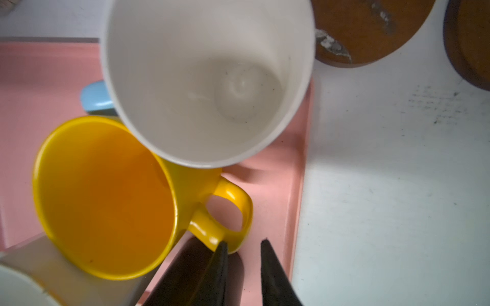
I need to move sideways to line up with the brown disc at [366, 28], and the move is 9.8 centimetres right.
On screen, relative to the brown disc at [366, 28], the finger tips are lower.
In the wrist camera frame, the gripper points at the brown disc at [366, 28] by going up.
